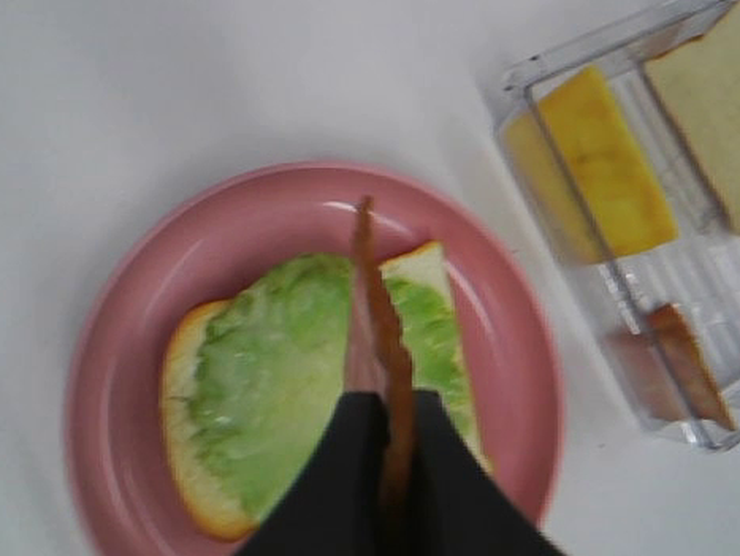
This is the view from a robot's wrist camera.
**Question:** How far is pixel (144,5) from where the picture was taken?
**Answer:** 36.7 cm

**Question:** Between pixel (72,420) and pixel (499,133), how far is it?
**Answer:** 23.8 cm

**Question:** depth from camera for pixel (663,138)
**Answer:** 42.1 cm

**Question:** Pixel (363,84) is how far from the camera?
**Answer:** 38.7 cm

